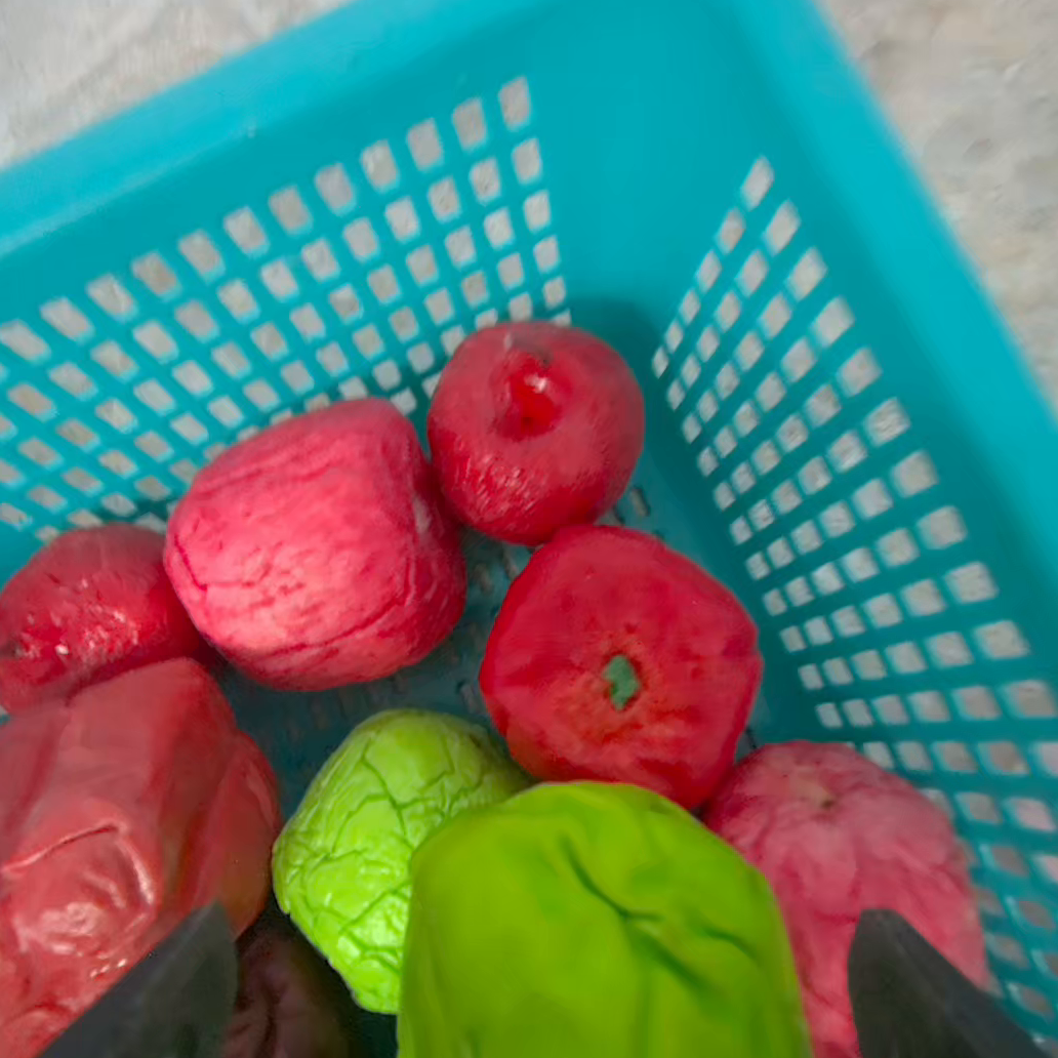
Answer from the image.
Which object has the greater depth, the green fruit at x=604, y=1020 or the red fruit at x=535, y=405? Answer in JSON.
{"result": "red fruit"}
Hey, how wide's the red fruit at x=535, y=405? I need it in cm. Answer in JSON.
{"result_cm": 5.5}
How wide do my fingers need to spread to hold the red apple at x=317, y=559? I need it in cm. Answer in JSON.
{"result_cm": 6.5}
